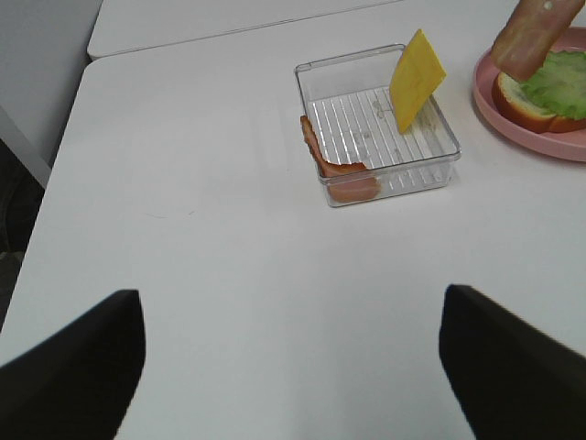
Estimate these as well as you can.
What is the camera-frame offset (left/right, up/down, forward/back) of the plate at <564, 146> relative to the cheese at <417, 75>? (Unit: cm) right 12.1, down 8.2, back 5.6
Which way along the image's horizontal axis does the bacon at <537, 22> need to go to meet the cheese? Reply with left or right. left
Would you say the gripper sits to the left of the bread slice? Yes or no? Yes.
